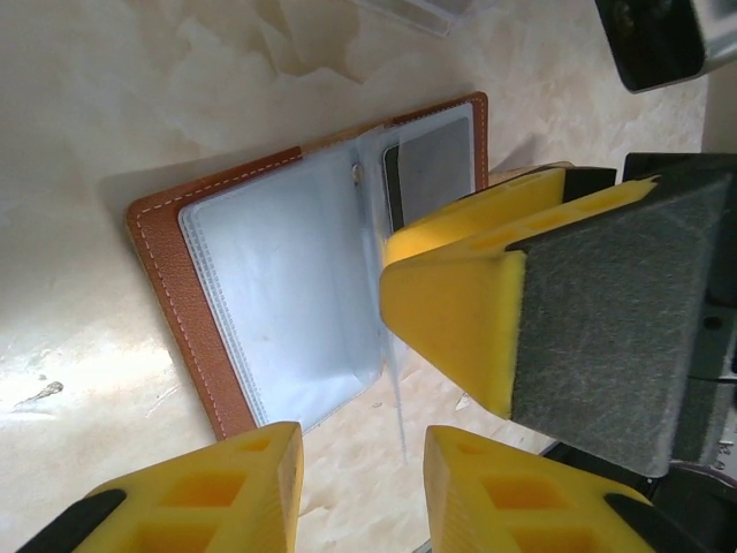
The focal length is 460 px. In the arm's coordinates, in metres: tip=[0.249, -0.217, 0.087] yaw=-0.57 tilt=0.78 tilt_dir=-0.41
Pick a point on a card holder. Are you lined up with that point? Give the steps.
Card holder: at (259, 252)
Going straight down, the gripper lands at: (207, 334)
Error right in the image ≈ 0.020 m
Error up in the image ≈ 0.022 m
Image right, in the arm's axes = (cos(yaw), sin(yaw)) = (cos(-0.57), sin(-0.57)) = (0.842, -0.540)
Image up, in the arm's axes = (-sin(yaw), cos(yaw)) = (0.540, 0.842)
Move = error right × image right + error up × image up = 0.020 × (0.842, -0.540) + 0.022 × (0.540, 0.842) = (0.029, 0.008) m
New position = tip + move = (0.249, -0.217) + (0.029, 0.008) = (0.278, -0.209) m
Distance to move = √(0.029² + 0.008²) = 0.030 m
Lined up (within 0.02 m)? 0.030 ≥ 0.02, so no
